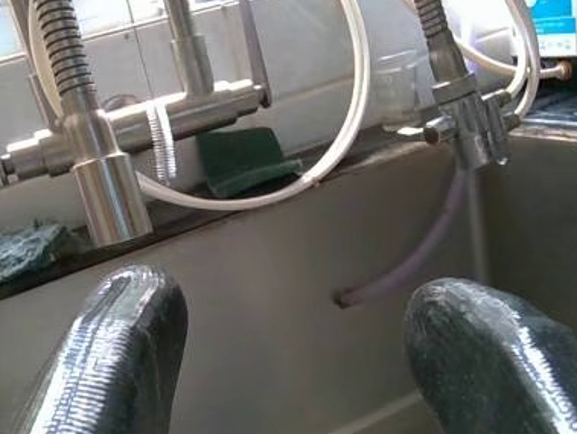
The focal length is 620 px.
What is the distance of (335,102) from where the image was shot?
1.714ft

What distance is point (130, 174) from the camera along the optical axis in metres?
0.223

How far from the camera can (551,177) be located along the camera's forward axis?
43.5 centimetres

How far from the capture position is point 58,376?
6.2 cm

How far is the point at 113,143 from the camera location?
0.222 meters

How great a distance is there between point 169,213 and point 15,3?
0.525 feet

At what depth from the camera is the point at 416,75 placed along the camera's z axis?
1.661 feet

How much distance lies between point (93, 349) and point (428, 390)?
0.055 m

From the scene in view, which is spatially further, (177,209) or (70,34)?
(177,209)

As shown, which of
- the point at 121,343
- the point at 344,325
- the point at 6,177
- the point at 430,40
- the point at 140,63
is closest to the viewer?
the point at 121,343

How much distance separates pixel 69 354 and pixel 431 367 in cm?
5.5

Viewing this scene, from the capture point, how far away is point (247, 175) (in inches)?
17.35

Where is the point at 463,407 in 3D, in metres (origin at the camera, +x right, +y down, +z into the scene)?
(0.024, 0.026, 0.083)

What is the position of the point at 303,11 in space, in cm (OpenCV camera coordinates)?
(1.2, -16.3, 49.7)

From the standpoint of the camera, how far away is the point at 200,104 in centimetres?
42.0

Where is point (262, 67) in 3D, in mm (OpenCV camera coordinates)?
(-18, -106, 442)

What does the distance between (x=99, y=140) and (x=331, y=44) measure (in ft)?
1.082

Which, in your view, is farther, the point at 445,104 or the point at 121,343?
the point at 445,104

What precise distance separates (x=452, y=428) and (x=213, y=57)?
1.285 ft

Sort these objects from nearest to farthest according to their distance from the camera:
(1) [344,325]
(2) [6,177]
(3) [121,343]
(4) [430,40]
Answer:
1. (3) [121,343]
2. (4) [430,40]
3. (2) [6,177]
4. (1) [344,325]

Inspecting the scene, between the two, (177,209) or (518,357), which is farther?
(177,209)

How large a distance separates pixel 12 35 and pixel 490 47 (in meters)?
0.393

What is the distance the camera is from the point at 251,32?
0.438 meters
